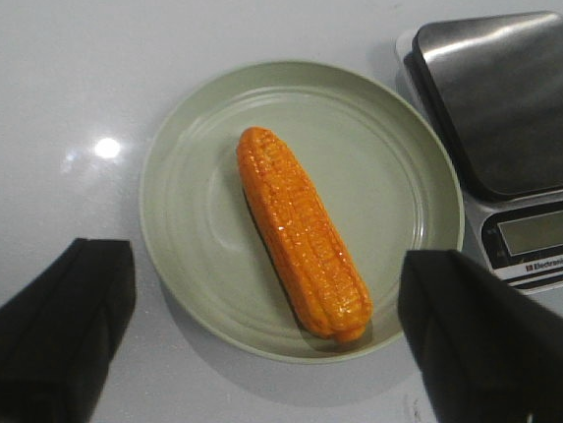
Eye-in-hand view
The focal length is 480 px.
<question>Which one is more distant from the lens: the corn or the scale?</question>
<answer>That's the scale.</answer>
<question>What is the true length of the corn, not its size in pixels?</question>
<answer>I'd put the corn at 0.137 metres.</answer>
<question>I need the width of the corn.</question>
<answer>Probably around 0.041 metres.</answer>
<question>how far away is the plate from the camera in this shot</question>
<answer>Close to 0.289 metres.</answer>
